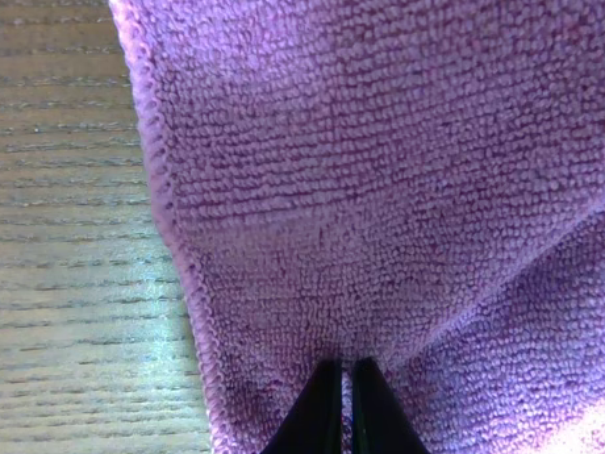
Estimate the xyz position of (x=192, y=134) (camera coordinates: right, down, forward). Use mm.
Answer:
(-18, -16, 75)

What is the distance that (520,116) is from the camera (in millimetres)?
70

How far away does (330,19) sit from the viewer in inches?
2.68

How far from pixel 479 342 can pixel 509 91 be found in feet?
0.162

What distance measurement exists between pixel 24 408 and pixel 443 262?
0.096 metres

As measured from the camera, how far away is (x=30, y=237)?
8.8 cm

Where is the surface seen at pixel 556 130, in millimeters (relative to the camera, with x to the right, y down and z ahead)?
(44, -17, 70)

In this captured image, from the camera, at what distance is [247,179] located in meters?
0.076

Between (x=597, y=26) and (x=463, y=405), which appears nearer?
(x=597, y=26)

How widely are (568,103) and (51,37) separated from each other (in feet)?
0.295

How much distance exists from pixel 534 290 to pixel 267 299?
5.3 centimetres

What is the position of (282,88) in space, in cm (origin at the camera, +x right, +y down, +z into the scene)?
(-0.3, -2.3, 7.1)

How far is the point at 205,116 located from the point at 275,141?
12 millimetres

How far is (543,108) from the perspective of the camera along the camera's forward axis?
2.73 inches

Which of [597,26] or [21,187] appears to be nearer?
[597,26]

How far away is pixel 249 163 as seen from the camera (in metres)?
0.075

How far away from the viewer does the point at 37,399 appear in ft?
0.325

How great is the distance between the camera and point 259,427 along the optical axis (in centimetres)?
9.4

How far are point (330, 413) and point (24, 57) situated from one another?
8.1cm

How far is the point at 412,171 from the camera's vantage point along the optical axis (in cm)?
7.4
